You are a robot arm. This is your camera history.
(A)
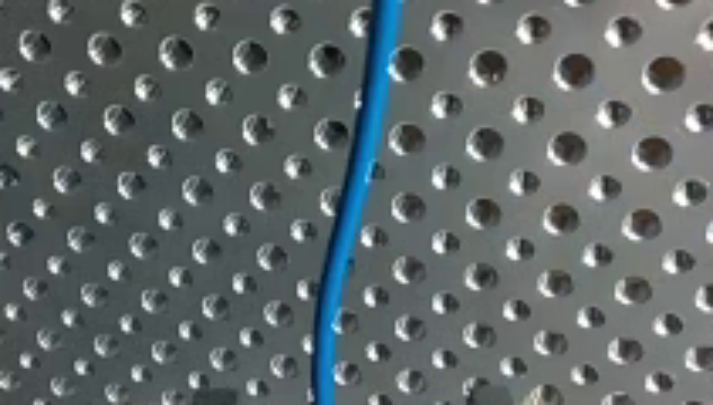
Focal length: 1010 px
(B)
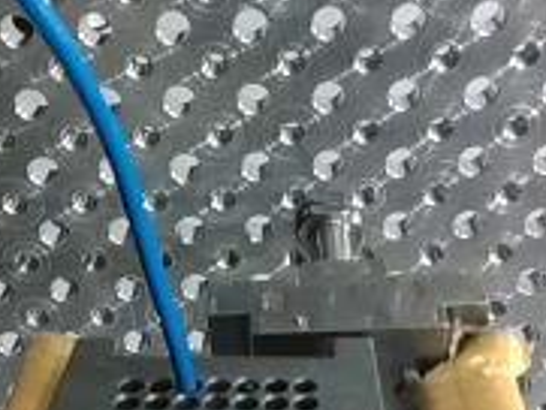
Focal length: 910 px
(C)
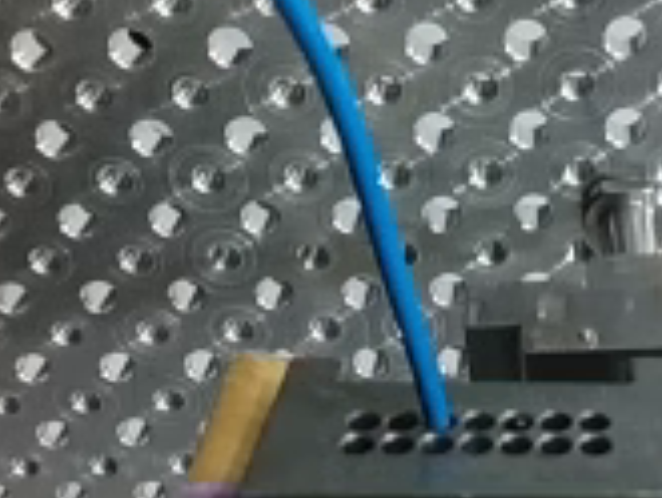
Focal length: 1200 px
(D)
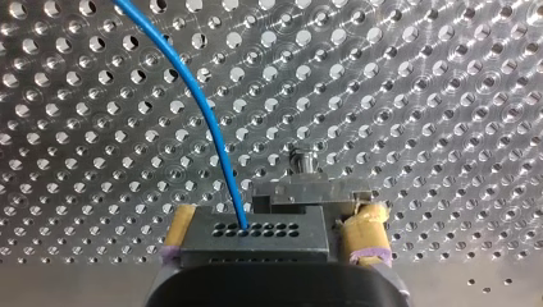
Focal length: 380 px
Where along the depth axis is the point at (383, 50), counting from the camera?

About 0.223 m from the camera.

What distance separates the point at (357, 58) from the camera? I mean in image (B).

I'd estimate 0.237 m.

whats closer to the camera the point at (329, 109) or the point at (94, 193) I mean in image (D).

The point at (329, 109), by the look of it.

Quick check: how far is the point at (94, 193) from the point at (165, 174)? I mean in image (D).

I get 0.057 m.

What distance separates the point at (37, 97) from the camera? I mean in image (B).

Looks like 0.244 m.

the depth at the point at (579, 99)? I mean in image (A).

Approximately 0.249 m.

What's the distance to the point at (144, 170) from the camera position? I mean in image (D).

Maybe 0.270 m.

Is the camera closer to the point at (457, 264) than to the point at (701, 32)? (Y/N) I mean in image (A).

N.

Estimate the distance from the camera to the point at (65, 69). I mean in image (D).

Roughly 0.234 m from the viewpoint.

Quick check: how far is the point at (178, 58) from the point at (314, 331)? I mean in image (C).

Somewhere around 0.071 m.

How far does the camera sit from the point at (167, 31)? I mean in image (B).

Close to 0.235 m.

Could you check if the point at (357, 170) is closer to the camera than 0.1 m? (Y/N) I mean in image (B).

N.

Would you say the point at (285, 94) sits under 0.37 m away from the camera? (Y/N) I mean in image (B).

Y.

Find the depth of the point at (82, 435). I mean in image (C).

The camera is 0.313 m from the point at (82, 435).

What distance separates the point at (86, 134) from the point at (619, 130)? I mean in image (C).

Best guess: 0.112 m.

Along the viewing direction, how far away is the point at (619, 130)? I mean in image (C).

Estimated at 0.245 m.

